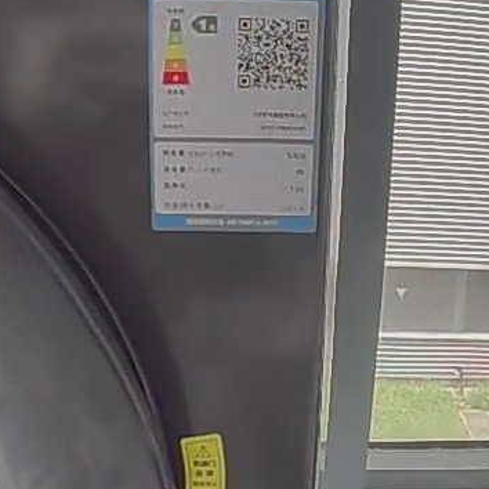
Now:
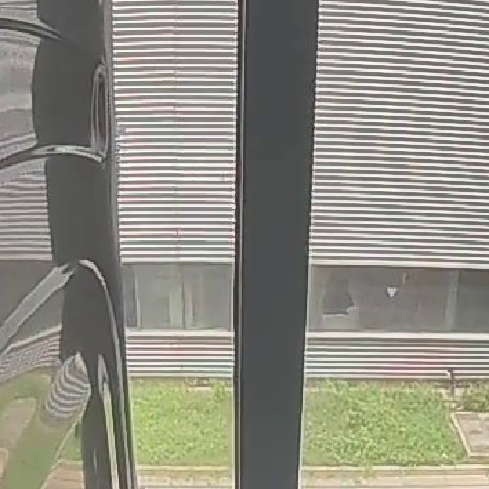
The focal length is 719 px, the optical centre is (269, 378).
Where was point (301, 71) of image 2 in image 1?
[386, 60]
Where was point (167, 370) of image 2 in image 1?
hidden
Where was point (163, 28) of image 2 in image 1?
hidden
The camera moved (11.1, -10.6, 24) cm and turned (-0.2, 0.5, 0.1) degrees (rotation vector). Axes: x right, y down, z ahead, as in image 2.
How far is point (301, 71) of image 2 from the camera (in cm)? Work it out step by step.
Match in image 1: (386, 60)
Lens distortion: too large to triangulate
Depth by eye ≈ 61.5 cm
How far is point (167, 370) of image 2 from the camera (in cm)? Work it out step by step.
Match in image 1: hidden, so can't triangulate
Depth by eye ≈ 89.2 cm
